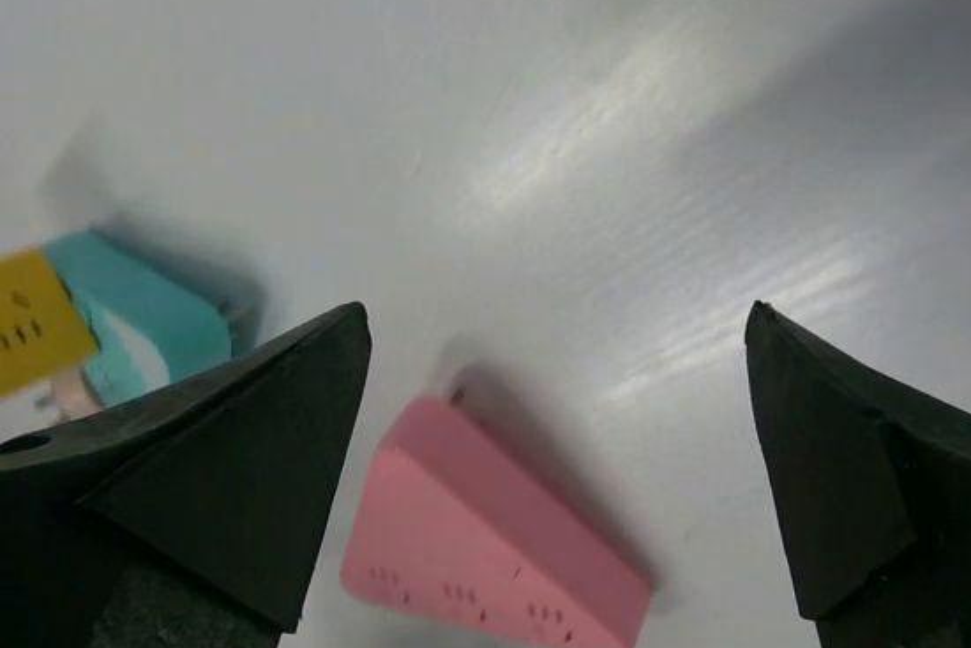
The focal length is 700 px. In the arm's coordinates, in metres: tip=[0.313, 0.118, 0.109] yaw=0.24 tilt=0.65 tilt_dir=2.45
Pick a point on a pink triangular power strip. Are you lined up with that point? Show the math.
Pink triangular power strip: at (461, 541)
Going straight down, the gripper lands at: (689, 197)
Offset right in the picture: about -0.072 m
Offset up in the picture: about -0.139 m
Picture right, in the arm's axes = (cos(yaw), sin(yaw)) = (cos(0.24), sin(0.24)) = (0.971, 0.238)
Picture up, in the arm's axes = (-sin(yaw), cos(yaw)) = (-0.238, 0.971)
Move = offset right * picture right + offset up * picture up = -0.072 * (0.971, 0.238) + (-0.139) * (-0.238, 0.971) = (-0.037, -0.152) m
Target = tip + move = (0.313, 0.118) + (-0.037, -0.152) = (0.276, -0.034) m
Distance to move = sqrt((-0.037)^2 + (-0.152)^2) = 0.156 m
Lined up (within 0.02 m)? 0.156 >= 0.02, so no
